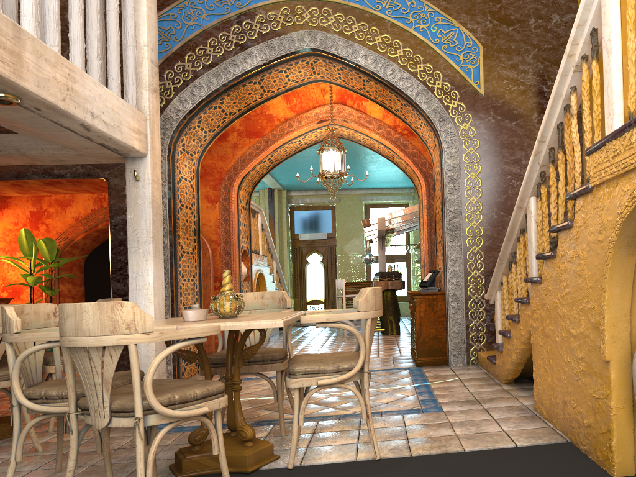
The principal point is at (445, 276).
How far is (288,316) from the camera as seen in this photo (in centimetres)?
357

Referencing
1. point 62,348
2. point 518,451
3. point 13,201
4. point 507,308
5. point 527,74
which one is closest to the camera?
point 62,348

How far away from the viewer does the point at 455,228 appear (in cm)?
729

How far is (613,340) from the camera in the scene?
312 centimetres

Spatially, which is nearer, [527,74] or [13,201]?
[527,74]

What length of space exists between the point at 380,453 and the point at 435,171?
17.3 feet

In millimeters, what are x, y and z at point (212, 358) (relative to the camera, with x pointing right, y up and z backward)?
(-1848, -655, -4214)

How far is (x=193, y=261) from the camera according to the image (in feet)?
25.2

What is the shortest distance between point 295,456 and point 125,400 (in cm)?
136

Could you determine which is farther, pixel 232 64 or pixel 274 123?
pixel 274 123

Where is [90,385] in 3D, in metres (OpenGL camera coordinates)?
(-1.78, -0.55, -2.67)

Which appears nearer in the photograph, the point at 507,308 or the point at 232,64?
the point at 507,308

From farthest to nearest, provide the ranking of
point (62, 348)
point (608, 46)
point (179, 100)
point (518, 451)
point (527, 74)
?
point (527, 74) → point (179, 100) → point (518, 451) → point (608, 46) → point (62, 348)

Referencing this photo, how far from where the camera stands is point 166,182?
269 inches

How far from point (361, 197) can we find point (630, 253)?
15.7 meters

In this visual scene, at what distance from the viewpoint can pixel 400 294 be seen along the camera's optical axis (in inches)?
721

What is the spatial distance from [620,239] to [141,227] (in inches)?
167

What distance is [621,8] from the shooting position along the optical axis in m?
6.33

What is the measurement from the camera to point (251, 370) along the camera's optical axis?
424 centimetres

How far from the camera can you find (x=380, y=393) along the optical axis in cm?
574

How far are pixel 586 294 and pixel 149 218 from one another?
3.98 metres

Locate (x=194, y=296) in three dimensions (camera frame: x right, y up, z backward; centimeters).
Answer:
(-364, -29, -768)

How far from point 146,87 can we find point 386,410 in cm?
376
